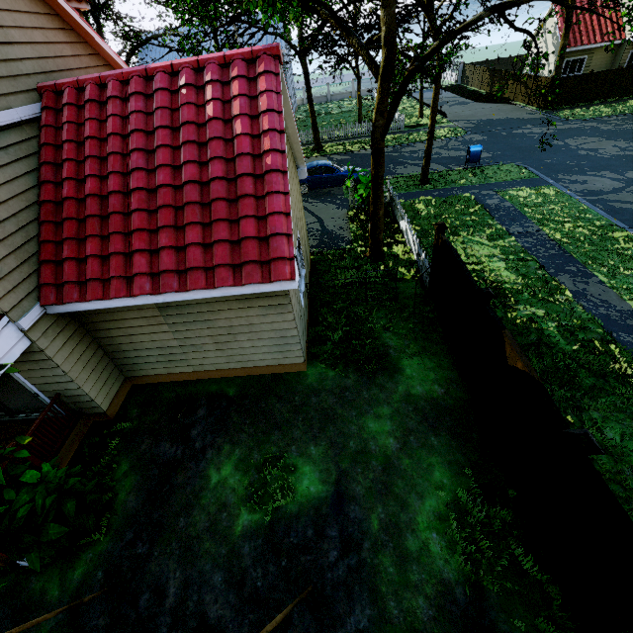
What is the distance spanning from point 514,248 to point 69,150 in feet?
44.6

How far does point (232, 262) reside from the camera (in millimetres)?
6090

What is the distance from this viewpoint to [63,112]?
22.0 ft

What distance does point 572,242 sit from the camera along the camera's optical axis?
1163 cm

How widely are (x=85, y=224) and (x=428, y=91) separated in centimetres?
4876

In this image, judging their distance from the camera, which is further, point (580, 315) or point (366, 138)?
point (366, 138)

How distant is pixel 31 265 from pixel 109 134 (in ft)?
10.2

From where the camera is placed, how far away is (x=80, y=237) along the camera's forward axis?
21.2ft

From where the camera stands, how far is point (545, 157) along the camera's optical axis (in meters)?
18.6

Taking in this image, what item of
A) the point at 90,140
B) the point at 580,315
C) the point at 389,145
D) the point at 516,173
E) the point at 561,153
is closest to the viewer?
the point at 90,140

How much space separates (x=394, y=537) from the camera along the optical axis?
541cm

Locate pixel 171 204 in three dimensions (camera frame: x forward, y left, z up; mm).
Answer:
(6270, 2870, 2224)

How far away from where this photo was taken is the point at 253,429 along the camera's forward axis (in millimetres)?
7406

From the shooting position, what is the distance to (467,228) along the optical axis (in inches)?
523

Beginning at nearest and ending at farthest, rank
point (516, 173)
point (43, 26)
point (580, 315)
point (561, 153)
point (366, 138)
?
point (43, 26)
point (580, 315)
point (516, 173)
point (561, 153)
point (366, 138)

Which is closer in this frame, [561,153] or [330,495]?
[330,495]

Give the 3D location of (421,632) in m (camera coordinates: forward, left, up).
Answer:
(4.52, -1.51, -4.52)

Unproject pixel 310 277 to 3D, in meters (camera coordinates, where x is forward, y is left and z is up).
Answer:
(11.73, 0.24, 1.45)

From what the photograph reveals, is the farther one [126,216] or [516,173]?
[516,173]

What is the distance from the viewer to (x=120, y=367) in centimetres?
846

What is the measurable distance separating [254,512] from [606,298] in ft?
36.4

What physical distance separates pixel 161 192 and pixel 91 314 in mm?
3312

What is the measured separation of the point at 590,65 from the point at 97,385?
149ft
